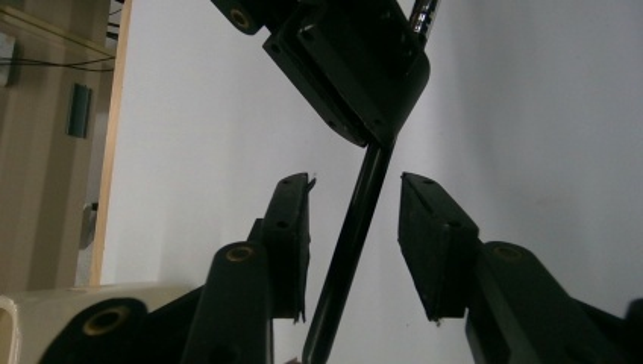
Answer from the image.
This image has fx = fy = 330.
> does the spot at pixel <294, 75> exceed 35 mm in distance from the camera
Yes
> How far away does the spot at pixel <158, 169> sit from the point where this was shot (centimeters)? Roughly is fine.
33 cm
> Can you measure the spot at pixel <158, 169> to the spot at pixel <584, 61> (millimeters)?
335 mm
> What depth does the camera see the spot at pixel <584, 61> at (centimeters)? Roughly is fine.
13 cm
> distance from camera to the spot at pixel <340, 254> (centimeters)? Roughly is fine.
9 cm
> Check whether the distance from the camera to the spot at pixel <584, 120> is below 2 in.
No
